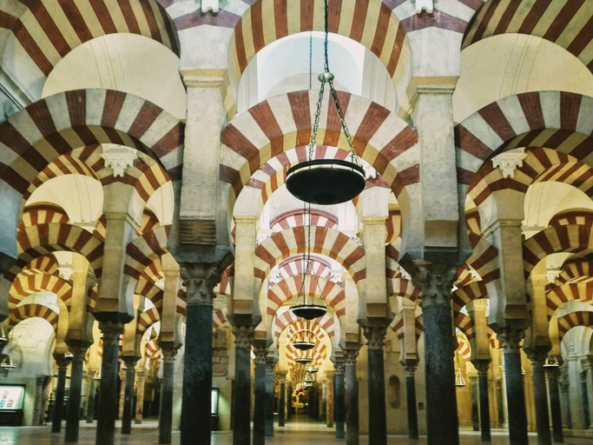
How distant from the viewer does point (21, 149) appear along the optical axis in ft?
22.1

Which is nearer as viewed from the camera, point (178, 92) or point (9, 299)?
point (178, 92)

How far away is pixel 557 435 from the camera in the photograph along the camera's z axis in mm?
13418

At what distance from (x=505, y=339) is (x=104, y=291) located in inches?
247

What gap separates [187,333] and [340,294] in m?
9.29

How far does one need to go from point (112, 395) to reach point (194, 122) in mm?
4630

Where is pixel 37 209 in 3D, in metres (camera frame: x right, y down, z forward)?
(-5.57, -0.29, 13.46)

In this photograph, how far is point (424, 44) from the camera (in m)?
6.86

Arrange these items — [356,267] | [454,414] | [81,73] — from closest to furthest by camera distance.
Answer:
[454,414] → [81,73] → [356,267]

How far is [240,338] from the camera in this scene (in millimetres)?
11300

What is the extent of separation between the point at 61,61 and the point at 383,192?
5648mm

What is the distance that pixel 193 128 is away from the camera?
22.0 ft

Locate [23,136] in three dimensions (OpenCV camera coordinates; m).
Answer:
(-2.93, -0.93, 6.73)

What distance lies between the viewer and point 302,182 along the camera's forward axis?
19.7ft

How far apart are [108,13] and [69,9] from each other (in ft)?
1.45

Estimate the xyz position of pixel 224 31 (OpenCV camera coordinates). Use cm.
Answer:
(-81, -214, 697)

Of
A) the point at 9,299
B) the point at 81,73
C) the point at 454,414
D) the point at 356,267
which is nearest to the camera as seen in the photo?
the point at 454,414

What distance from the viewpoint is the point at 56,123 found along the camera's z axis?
6.71 metres

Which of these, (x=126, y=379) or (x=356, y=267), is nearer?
(x=356, y=267)

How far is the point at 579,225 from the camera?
33.7ft

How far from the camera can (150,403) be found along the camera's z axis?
1218 inches

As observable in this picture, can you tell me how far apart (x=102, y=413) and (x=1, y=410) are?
1305cm
